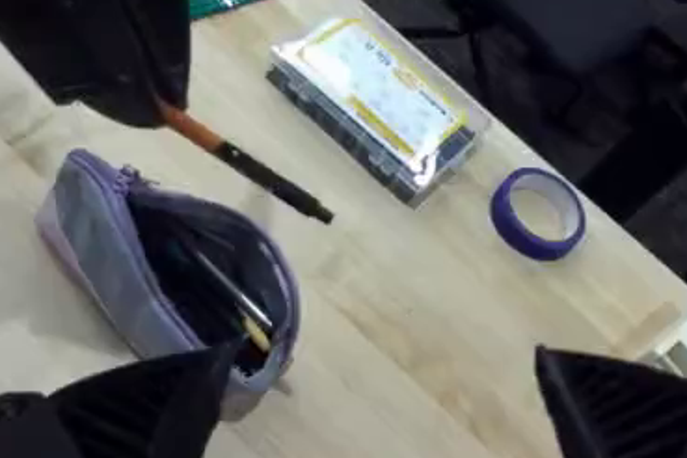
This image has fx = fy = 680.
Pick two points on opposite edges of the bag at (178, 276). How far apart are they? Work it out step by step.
Real span ≈ 20.9 cm
Edge pixels: (53, 186), (289, 355)
Span in pixels = √((289 - 53)² + (355 - 186)²) = 290 px
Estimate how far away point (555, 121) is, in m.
2.115
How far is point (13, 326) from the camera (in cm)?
48.5
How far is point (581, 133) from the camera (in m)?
2.136
